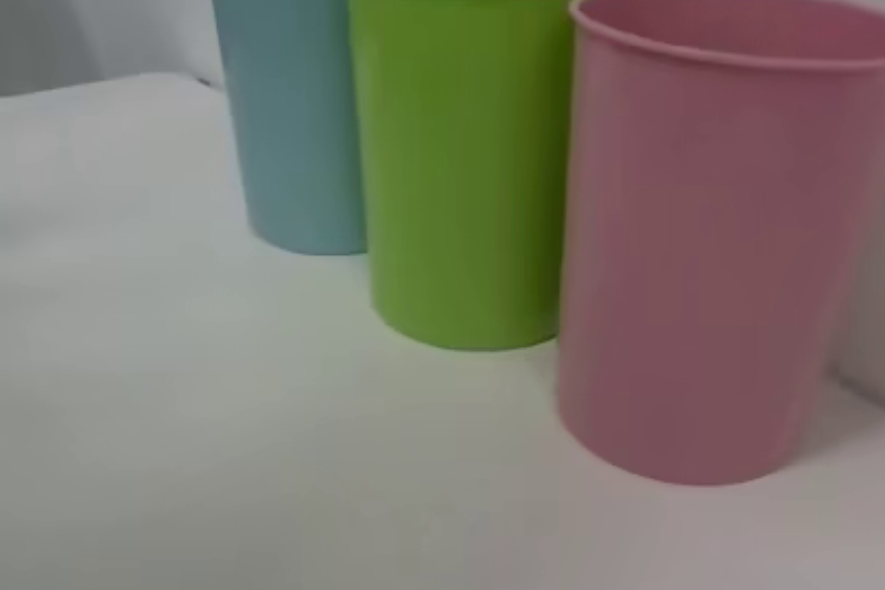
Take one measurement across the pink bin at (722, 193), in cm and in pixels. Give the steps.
Physical size ≈ 14.2 cm
Edges: (566, 229), (859, 241)
Size in the image = √((859 - 566)² + (241 - 229)²) = 293 px
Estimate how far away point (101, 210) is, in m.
0.715
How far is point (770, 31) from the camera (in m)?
0.459
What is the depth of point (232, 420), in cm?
49.0
